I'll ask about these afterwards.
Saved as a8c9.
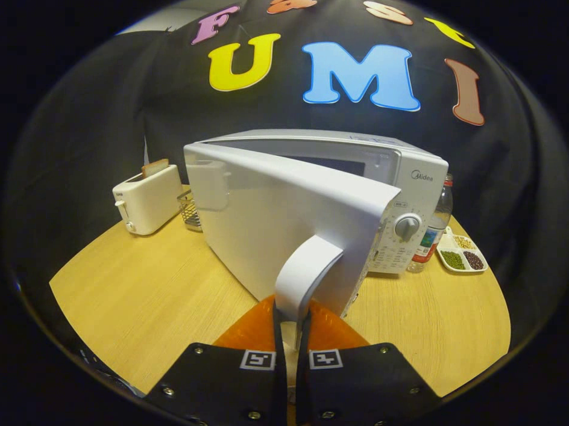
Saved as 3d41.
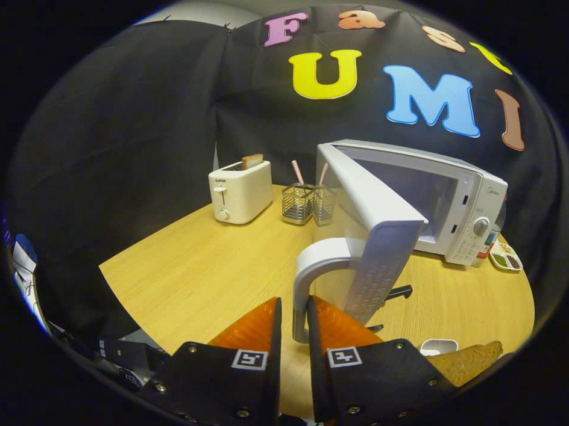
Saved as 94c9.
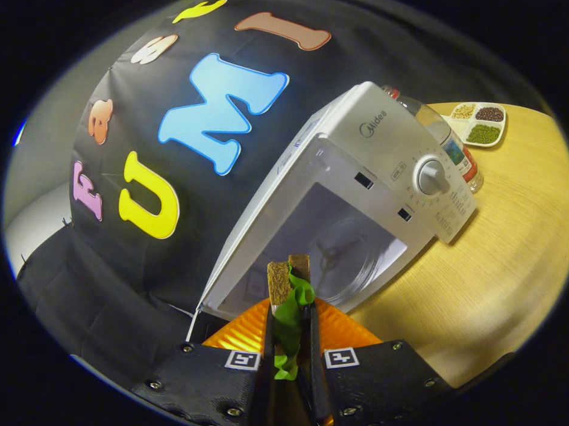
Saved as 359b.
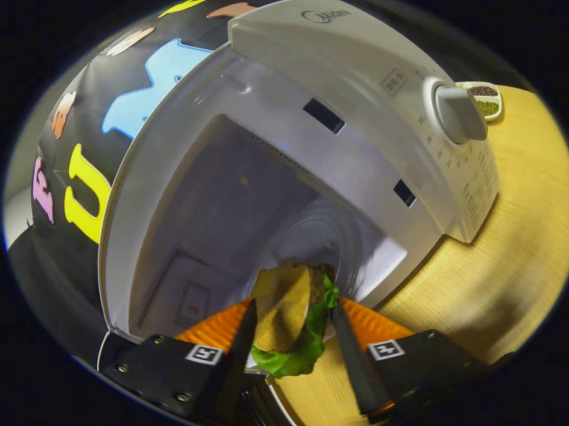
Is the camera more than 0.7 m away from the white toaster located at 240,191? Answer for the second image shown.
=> no
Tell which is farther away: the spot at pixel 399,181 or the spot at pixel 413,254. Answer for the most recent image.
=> the spot at pixel 413,254
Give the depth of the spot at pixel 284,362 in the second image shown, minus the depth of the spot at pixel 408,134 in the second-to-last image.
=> 0.046 m
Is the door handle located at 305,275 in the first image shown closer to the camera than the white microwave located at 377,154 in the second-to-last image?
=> yes
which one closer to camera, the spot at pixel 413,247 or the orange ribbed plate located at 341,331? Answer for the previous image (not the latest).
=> the orange ribbed plate located at 341,331
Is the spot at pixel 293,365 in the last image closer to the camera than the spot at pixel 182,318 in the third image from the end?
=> yes
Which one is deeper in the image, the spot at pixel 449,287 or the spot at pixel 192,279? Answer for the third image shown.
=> the spot at pixel 192,279
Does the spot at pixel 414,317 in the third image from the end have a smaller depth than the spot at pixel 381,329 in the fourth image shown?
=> no
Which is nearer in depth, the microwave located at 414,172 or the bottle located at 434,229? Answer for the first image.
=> the microwave
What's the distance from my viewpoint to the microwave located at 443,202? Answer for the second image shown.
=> about 0.330 m
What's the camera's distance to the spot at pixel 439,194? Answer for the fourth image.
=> about 0.095 m
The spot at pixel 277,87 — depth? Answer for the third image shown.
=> about 0.416 m
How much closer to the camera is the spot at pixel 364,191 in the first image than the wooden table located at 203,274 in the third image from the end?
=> 0.263 m
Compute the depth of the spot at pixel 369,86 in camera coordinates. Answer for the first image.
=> about 0.421 m
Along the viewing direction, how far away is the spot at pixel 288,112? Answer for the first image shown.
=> about 0.562 m
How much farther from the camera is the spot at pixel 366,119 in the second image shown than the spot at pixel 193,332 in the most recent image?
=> 0.524 m
